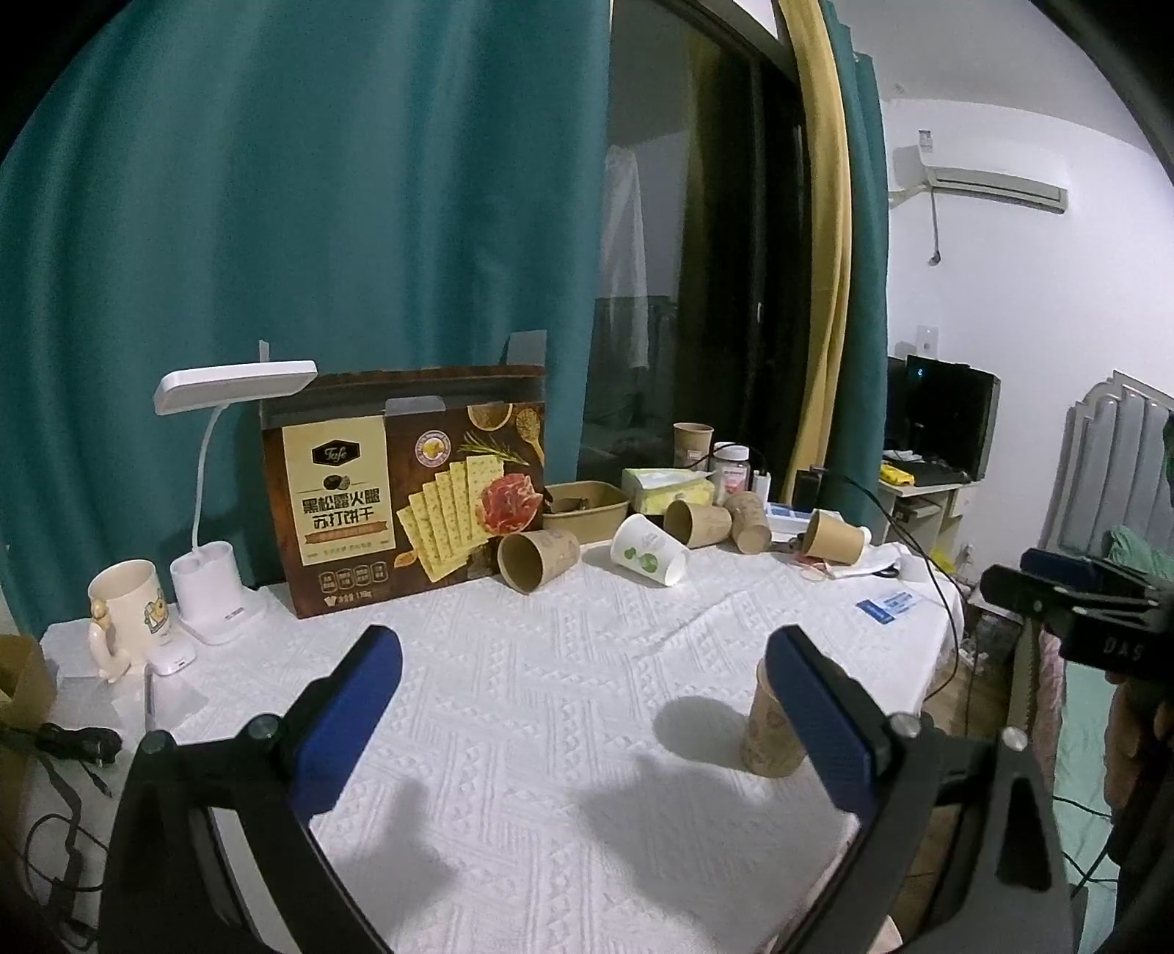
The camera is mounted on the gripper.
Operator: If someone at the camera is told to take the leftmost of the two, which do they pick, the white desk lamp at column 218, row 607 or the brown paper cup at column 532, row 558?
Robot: the white desk lamp
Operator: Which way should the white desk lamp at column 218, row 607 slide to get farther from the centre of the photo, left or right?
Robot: left
